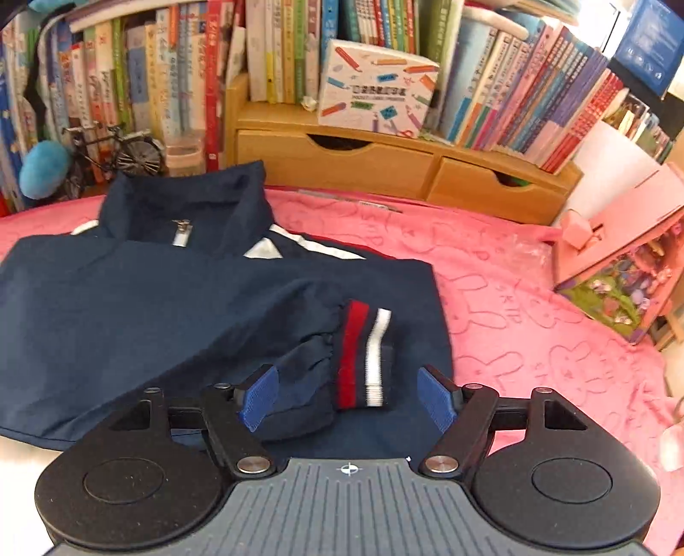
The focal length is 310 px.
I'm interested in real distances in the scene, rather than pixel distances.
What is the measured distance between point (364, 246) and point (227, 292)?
14.5cm

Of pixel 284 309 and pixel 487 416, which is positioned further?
pixel 284 309

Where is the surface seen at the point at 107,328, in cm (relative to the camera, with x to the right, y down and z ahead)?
(-18.2, 2.7, 19.2)

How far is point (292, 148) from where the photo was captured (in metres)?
0.325

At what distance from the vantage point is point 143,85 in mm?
264

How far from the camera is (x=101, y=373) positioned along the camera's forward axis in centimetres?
17.1

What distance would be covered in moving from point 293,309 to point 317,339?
30 millimetres

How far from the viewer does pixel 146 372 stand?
7.21 inches

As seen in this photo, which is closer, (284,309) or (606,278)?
(284,309)

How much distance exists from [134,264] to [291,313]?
147 millimetres

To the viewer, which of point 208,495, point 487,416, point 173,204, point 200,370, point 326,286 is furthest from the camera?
point 173,204

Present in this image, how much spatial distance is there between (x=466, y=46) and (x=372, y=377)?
14.86 inches

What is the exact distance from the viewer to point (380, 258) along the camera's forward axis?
1.017 feet

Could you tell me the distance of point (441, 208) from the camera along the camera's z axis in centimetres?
40.4

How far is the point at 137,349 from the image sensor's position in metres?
0.191

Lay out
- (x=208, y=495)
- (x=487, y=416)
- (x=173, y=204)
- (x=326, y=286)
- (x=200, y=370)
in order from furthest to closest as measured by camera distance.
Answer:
(x=173, y=204) → (x=326, y=286) → (x=200, y=370) → (x=487, y=416) → (x=208, y=495)

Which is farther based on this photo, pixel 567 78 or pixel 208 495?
pixel 567 78

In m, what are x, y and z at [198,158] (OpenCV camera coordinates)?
(-0.170, -0.154, 0.315)

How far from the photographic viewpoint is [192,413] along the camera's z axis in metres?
0.077

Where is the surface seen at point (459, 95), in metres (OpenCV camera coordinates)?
(0.138, -0.241, 0.316)

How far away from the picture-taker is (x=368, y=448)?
0.195 meters

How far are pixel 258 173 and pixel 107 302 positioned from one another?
18.5 cm

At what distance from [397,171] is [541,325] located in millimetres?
252
